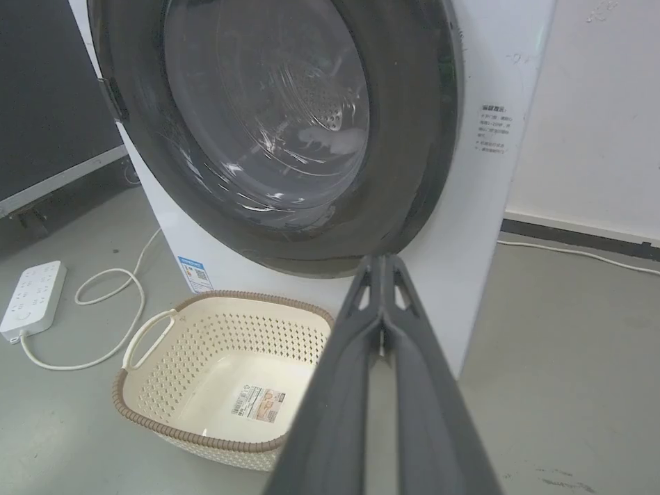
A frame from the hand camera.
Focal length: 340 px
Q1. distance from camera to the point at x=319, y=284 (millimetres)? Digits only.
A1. 589

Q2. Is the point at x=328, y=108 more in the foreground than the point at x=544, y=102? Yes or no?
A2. Yes

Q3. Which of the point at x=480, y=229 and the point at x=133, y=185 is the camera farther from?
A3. point at x=133, y=185

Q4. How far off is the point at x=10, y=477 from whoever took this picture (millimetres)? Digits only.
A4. 569

